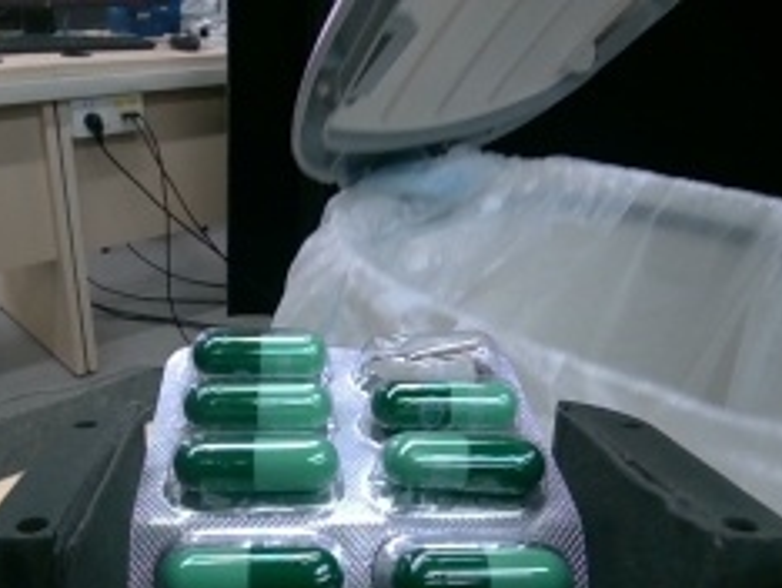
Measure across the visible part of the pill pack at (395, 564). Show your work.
Physical size ~ 5.4 cm
Opposite edges: (132, 564), (583, 564)
Size in pixels = 583 - 132 = 451 px
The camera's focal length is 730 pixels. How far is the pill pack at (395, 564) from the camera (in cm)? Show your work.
Distance from the camera = focal length * physical size / size in pixels = 730 * 5.4 / 451 = 8.7 cm
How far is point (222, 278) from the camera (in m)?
2.19
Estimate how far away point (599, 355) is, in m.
0.34
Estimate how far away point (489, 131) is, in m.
0.30
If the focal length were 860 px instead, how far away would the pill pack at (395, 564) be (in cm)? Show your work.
Distance from the camera = focal length * physical size / size in pixels = 860 * 5.4 / 451 = 10.3 cm
